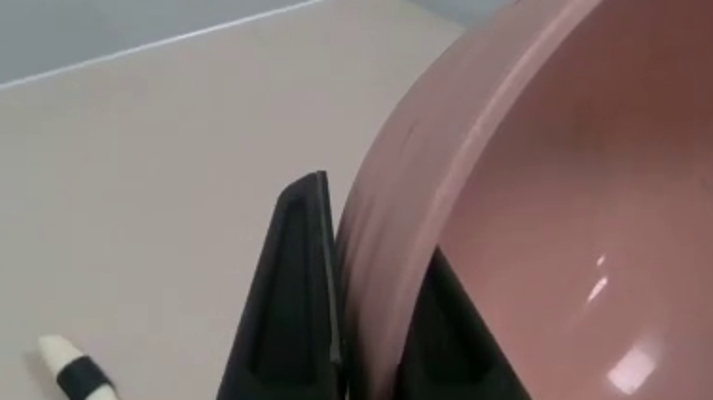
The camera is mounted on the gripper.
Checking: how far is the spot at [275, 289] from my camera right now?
0.087 m
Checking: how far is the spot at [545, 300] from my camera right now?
0.161 m
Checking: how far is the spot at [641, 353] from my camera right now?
0.165 m
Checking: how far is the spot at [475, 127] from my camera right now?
0.076 m
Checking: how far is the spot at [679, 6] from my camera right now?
0.130 m
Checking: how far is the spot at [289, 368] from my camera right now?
0.075 m
